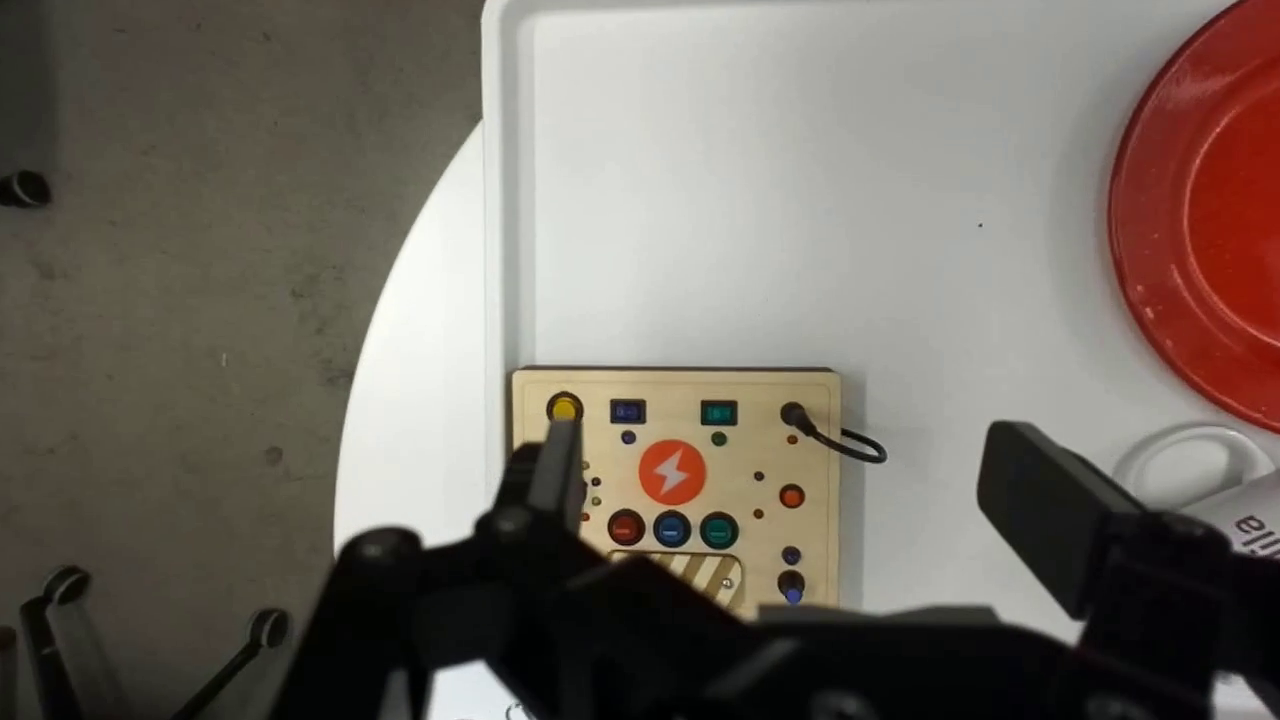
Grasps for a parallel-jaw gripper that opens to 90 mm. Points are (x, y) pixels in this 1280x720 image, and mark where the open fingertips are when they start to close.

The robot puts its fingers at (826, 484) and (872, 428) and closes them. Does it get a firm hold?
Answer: No

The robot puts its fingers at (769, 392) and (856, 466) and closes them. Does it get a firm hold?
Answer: No

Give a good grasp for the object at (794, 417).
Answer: [[798, 451], [829, 399]]

